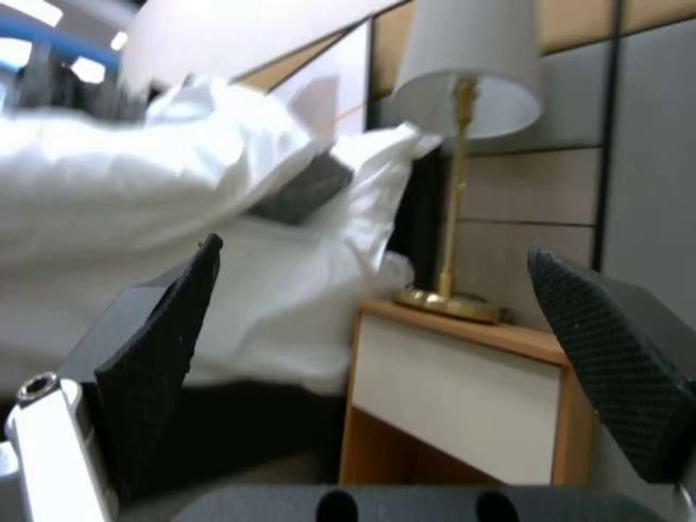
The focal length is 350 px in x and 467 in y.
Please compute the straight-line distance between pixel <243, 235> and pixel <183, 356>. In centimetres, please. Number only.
46.8
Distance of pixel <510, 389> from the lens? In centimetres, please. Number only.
49.5
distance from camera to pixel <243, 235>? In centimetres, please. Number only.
55.0
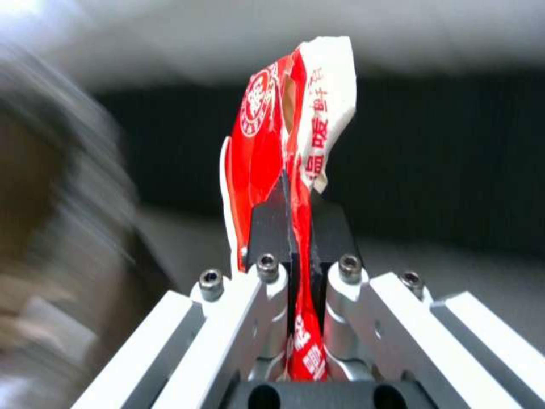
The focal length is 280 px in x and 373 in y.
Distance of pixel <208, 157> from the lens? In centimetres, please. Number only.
26.5
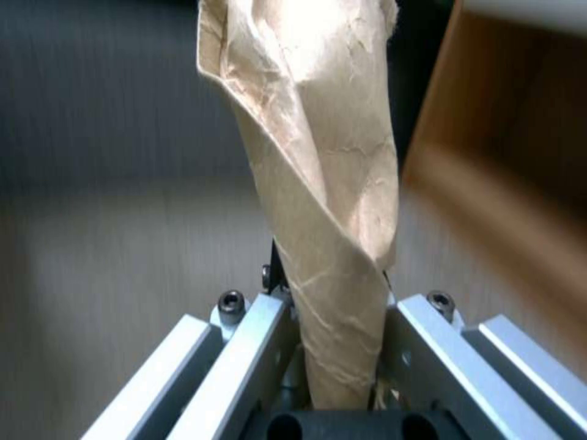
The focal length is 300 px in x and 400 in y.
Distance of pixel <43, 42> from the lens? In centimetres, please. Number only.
27.9
